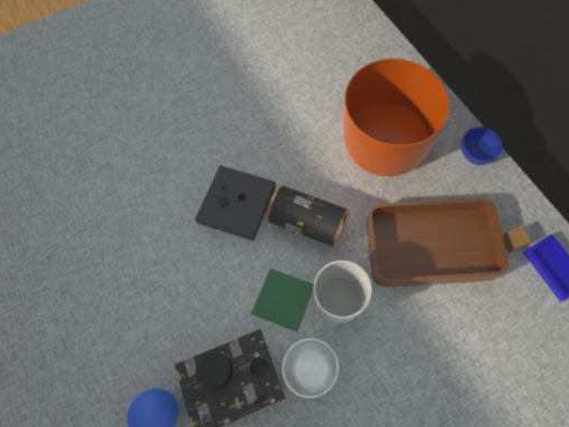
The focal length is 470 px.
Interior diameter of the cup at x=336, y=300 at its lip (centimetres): 7.7cm
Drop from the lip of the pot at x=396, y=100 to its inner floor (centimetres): 11.5cm
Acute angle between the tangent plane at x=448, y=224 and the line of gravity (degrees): 90 deg
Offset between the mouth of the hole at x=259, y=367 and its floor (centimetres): 2.2cm
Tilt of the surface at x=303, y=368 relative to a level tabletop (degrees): 0 deg
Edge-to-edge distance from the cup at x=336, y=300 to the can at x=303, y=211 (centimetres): 4.3cm
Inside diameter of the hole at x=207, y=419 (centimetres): 1.3cm
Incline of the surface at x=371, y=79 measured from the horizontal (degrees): 88 deg
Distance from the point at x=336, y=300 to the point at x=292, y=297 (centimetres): 7.0cm
